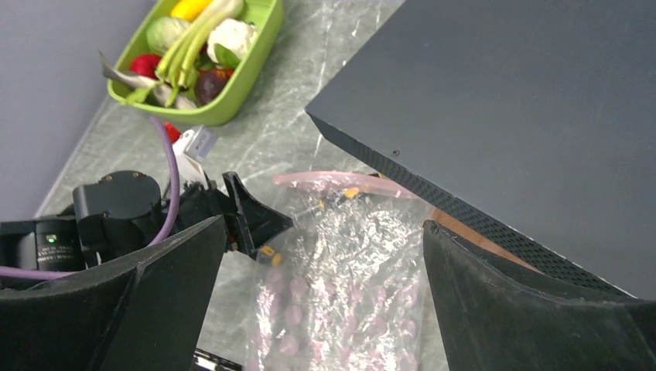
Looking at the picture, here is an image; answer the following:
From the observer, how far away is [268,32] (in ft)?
2.087

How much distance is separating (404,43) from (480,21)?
58 millimetres

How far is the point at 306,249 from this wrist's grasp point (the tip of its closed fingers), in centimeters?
37.1

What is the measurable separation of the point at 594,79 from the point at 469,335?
0.186 m

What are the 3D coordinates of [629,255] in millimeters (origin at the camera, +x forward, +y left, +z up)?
(150, -133, -32)

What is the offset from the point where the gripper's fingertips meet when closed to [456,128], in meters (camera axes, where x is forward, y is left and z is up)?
(0.069, -0.085, 0.055)

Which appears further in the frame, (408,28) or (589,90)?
(408,28)

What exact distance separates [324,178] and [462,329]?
0.452 metres

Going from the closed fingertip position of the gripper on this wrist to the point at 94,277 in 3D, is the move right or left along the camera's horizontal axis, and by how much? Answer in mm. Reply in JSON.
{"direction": "left", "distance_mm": 52}

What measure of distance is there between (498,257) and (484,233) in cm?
12.0

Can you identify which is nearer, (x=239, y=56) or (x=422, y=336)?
(x=422, y=336)

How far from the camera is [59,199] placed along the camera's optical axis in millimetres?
655

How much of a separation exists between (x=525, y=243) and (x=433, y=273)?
3.06 inches

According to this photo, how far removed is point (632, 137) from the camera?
173mm

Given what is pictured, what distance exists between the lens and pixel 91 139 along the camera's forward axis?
2.294ft

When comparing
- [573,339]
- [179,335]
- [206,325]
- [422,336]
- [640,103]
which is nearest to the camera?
[573,339]

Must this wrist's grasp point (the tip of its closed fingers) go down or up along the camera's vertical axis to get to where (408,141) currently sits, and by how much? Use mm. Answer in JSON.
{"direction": "up", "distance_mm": 47}

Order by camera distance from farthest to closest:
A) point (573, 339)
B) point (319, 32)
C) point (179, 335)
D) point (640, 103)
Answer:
1. point (319, 32)
2. point (640, 103)
3. point (179, 335)
4. point (573, 339)

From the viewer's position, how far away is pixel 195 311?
11.9 cm

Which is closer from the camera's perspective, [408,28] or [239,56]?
[408,28]

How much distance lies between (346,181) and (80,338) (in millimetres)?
479

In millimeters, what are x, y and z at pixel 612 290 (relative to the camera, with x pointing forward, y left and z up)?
(149, -125, -48)

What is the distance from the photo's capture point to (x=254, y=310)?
489 millimetres

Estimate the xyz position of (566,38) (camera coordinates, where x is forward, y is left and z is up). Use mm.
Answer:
(218, -153, 96)

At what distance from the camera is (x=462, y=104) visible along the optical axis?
0.225 metres

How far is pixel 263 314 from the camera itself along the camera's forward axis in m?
0.484

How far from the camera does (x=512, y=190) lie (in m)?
0.185
